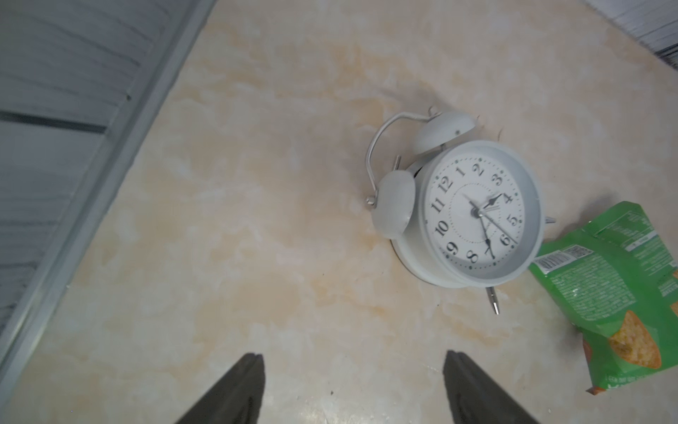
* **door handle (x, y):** Door handle not found
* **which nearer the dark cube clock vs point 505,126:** No dark cube clock visible
